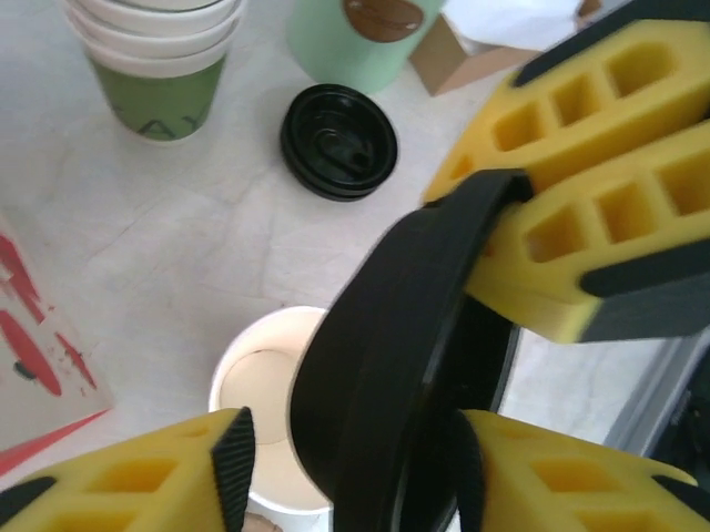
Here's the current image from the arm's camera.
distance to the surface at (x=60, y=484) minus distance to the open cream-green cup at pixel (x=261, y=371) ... -0.23 meters
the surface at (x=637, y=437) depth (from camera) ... 0.40 meters
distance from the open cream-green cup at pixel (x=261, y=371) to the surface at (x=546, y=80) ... 0.25 meters
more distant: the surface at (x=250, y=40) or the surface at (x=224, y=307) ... The surface at (x=250, y=40)
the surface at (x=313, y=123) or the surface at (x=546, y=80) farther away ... The surface at (x=313, y=123)
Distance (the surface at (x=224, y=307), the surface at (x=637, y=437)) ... 0.39 meters
